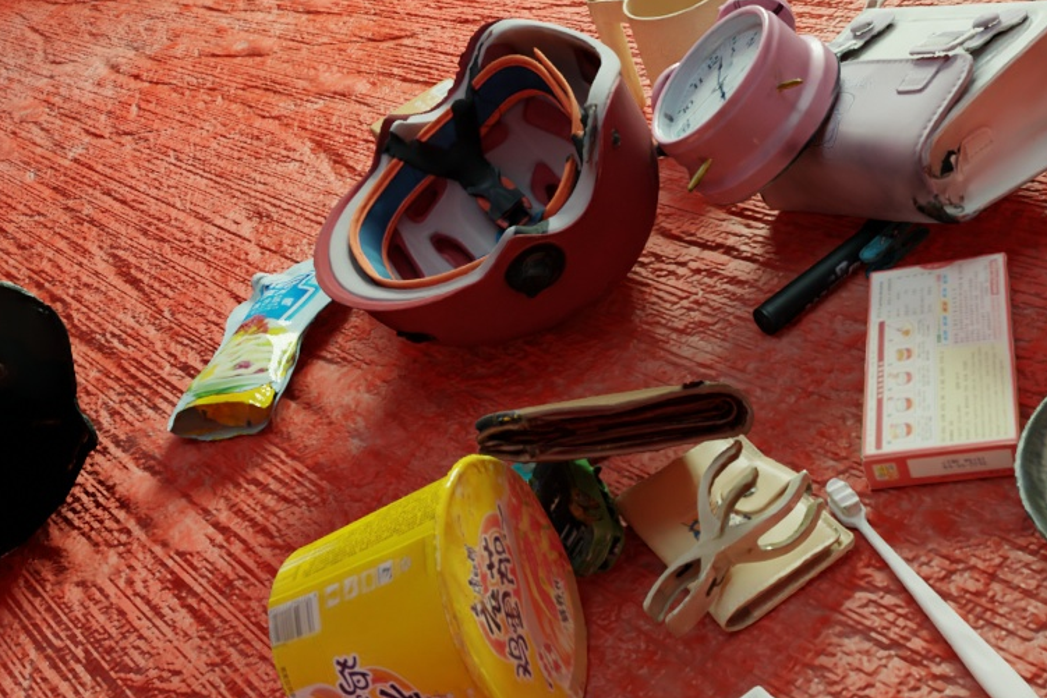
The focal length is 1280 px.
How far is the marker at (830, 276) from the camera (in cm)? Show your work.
Opposite edges: (759, 329), (896, 223)
Real span across the view ≈ 10.7 cm
Apparent span = √((896 - 759)² + (329 - 223)²) = 173 px
Depth = focal length × real span / apparent span = 1280 × 10.7 / 173 = 79.2 cm
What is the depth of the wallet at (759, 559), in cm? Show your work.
Opposite edges: (644, 603), (809, 478)
Real span across the view ≈ 10.8 cm
Apparent span = √((809 - 644)² + (603 - 478)²) = 207 px
Depth = focal length × real span / apparent span = 1280 × 10.8 / 207 = 66.8 cm
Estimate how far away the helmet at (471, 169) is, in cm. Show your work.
Opposite edges: (322, 225), (654, 223)
Real span across the view ≈ 22.2 cm
Apparent span = √((654 - 322)² + (225 - 223)²) = 332 px
Depth = focal length × real span / apparent span = 1280 × 22.2 / 332 = 85.6 cm
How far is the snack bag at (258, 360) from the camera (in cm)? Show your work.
Opposite edges: (311, 261), (203, 439)
Real span across the view ≈ 15.7 cm
Apparent span = √((311 - 203)² + (439 - 261)²) = 208 px
Depth = focal length × real span / apparent span = 1280 × 15.7 / 208 = 96.6 cm
